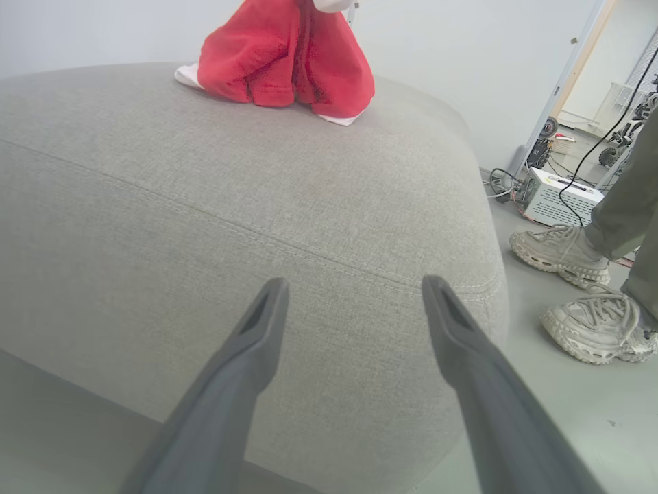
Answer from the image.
**Question:** In this picture, how far from the camera is the grey fabric seat @ (197,226)?
a: 8.8 inches
b: 5.0 inches
c: 2.9 inches
d: 1.6 inches
**Answer:** a: 8.8 inches

**Question:** Compute the depth of pixel (444,132) in camera coordinates.
a: 37.3 inches
b: 76.9 inches
c: 18.1 inches
**Answer:** c: 18.1 inches

**Question:** Is it pixel (334,410) or pixel (77,455) that's closer to the camera?
a: pixel (334,410)
b: pixel (77,455)
**Answer:** a: pixel (334,410)

**Question:** Kindly provide the distance between pixel (7,91) and the grey fabric seat @ (197,226).
a: 8.5 inches
b: 17.7 inches
**Answer:** a: 8.5 inches

**Question:** Which is closer to where the photo was taken from, pixel (7,91) or pixel (225,221)?
a: pixel (225,221)
b: pixel (7,91)
**Answer:** a: pixel (225,221)

**Question:** I need the actual distance from pixel (77,455) to pixel (298,352), not the on-screen one.
a: 56.5 inches
b: 13.4 inches
c: 27.5 inches
d: 115.7 inches
**Answer:** b: 13.4 inches

